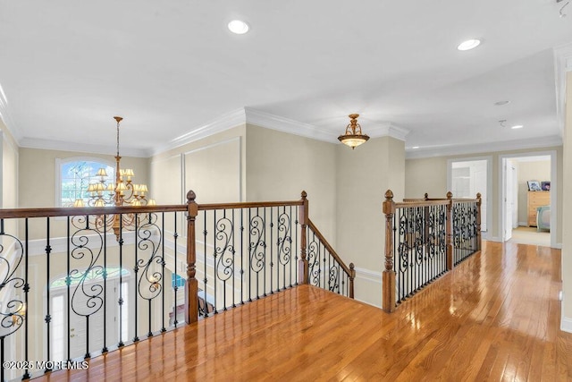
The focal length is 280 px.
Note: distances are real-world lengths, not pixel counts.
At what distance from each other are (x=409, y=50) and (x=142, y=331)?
26.0ft

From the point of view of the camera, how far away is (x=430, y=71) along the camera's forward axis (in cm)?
287

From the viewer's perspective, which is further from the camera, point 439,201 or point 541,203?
point 541,203

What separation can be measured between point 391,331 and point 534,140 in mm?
6534

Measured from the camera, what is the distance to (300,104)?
12.8ft

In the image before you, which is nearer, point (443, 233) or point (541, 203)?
point (443, 233)

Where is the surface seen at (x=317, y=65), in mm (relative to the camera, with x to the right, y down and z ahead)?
(317, -1248, 2754)

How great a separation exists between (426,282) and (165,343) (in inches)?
123

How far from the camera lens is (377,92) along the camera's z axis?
3469mm

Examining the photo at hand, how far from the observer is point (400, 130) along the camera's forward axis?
17.4ft

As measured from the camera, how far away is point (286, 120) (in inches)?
183

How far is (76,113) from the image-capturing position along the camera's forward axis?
433 cm

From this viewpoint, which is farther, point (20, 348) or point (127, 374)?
point (20, 348)

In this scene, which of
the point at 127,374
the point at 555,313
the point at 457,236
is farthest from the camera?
the point at 457,236

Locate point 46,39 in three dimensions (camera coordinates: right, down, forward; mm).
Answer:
(-1987, -1250, 2285)

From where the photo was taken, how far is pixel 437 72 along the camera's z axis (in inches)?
114

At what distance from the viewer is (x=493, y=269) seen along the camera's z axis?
4305mm

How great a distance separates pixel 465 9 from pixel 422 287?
2913mm

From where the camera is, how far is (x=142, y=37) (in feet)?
7.40

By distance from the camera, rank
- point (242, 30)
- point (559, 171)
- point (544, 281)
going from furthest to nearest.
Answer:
1. point (559, 171)
2. point (544, 281)
3. point (242, 30)

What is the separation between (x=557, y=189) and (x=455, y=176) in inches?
103

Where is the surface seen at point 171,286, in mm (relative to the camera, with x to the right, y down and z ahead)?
(-3397, 2828, 8164)

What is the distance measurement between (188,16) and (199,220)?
3.82m
